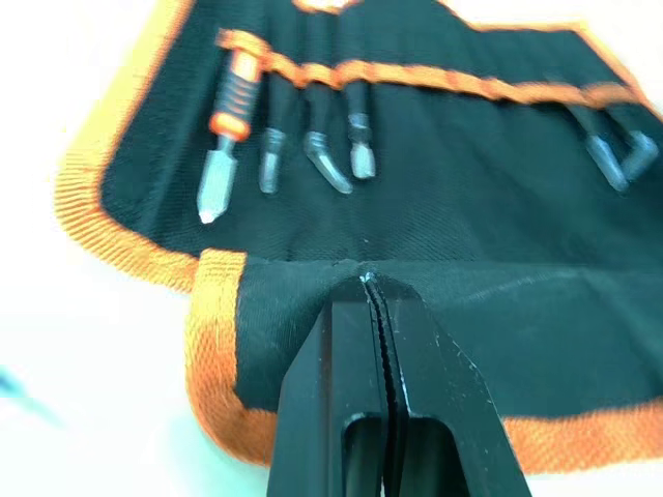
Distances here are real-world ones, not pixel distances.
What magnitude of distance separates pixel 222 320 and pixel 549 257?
9.9 centimetres

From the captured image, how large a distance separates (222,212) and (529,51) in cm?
16.3

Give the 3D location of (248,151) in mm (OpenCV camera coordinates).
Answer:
(-27, -31, 133)

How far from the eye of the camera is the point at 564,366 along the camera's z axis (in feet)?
0.335

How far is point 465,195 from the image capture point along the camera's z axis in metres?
0.135

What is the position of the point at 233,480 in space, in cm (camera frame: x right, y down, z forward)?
(-1.8, 4.5, 7.8)

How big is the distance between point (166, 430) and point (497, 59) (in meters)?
0.188

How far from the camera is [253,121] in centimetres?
14.0

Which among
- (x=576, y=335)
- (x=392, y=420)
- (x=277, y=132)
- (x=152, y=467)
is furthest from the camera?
(x=277, y=132)

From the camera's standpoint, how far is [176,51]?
0.457 ft

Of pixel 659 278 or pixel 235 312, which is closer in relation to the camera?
pixel 235 312

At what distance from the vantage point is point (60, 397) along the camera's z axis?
8.6 centimetres

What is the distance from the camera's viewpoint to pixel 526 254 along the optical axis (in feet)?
0.411

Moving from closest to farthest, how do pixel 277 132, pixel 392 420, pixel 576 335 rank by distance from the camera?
pixel 392 420
pixel 576 335
pixel 277 132

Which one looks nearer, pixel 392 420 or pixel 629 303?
pixel 392 420

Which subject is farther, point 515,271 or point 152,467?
point 515,271

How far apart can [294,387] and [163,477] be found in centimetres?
3.7

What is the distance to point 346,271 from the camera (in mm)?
106

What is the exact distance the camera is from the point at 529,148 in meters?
0.153

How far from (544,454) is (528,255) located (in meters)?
0.058

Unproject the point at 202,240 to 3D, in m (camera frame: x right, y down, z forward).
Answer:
(-0.034, -0.002, 0.111)

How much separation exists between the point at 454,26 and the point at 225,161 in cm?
13.2

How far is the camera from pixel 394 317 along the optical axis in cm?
7.5
